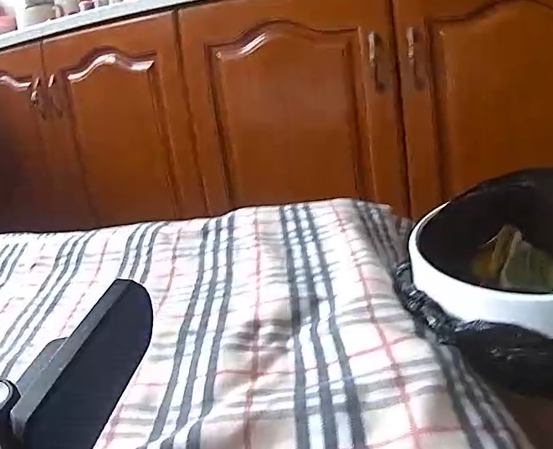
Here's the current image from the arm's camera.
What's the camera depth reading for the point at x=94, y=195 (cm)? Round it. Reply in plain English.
130 cm or so.
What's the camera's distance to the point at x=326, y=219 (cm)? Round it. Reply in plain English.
Its depth is about 49 cm.
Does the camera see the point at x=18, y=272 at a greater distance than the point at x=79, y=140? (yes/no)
no
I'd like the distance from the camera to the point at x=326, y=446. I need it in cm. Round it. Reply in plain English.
It's 23 cm away.
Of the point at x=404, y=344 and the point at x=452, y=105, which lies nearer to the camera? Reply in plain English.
The point at x=404, y=344 is in front.
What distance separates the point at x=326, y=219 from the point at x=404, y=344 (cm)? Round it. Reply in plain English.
Approximately 22 cm.
